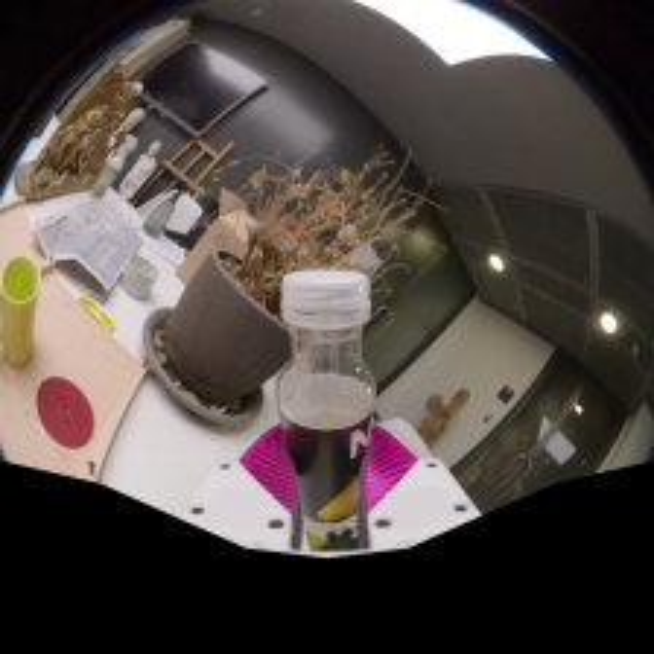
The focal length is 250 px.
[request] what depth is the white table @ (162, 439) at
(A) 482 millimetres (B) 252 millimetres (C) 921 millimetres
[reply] (B)
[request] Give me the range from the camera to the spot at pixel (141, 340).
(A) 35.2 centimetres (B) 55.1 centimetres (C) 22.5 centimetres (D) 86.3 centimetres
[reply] (A)
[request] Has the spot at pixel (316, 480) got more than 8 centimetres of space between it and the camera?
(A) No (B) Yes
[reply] (B)
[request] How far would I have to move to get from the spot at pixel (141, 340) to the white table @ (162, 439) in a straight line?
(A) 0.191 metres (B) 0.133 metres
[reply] (A)
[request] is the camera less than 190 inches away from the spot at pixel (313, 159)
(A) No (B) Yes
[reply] (B)
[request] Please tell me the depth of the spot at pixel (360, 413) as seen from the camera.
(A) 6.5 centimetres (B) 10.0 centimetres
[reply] (B)
